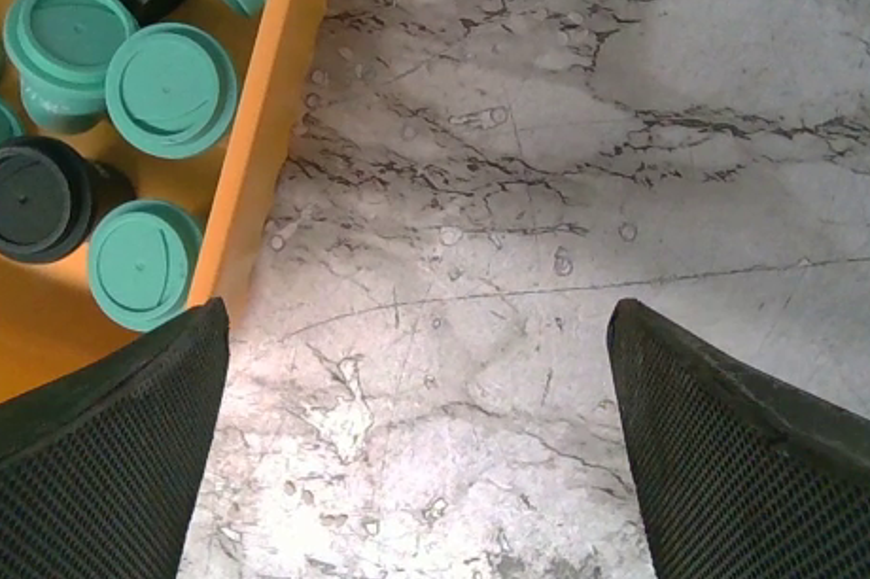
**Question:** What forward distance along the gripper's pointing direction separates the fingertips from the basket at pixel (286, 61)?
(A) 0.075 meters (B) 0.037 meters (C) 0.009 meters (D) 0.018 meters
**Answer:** (A)

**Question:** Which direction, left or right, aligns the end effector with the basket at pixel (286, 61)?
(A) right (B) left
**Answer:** (B)

